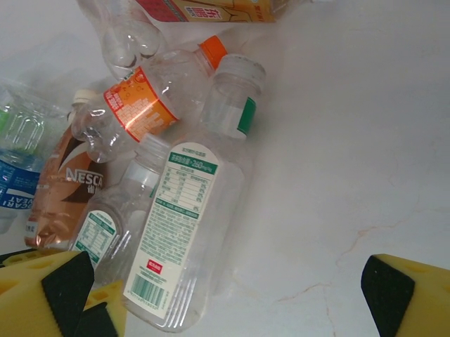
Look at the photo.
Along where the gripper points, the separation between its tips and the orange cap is 191 mm.
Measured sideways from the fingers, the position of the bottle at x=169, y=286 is 37 mm left.
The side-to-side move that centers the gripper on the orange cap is 12 mm left.
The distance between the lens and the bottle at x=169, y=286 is 181 mm.
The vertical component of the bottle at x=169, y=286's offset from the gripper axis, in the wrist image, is 79 mm down.
